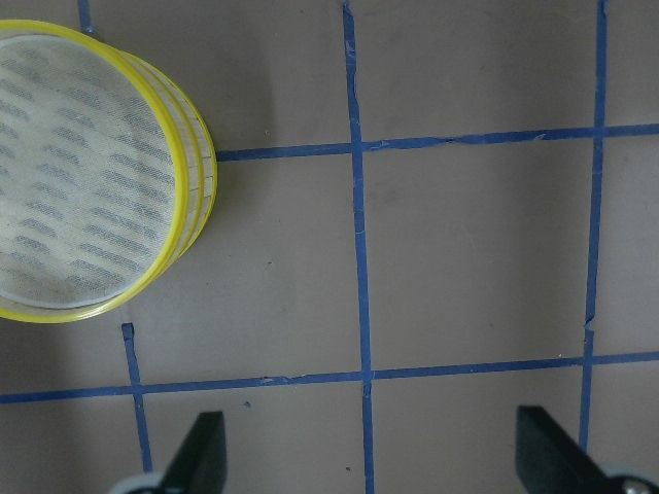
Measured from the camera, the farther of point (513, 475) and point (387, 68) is point (513, 475).
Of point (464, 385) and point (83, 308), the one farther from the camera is point (464, 385).
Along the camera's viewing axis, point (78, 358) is 500 mm out.
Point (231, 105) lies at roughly 455 mm from the camera.
